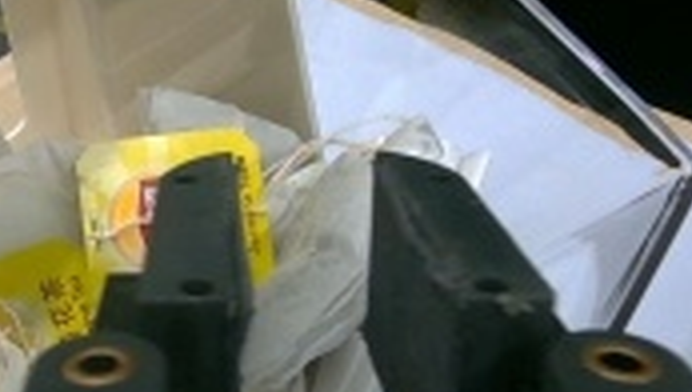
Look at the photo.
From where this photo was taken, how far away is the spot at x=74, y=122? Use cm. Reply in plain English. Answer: Around 21.5 centimeters.
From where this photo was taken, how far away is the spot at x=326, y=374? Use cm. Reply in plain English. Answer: Around 10.1 centimeters.
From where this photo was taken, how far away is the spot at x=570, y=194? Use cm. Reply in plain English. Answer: Around 14.4 centimeters.
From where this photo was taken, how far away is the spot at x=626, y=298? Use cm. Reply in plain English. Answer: Around 12.5 centimeters.
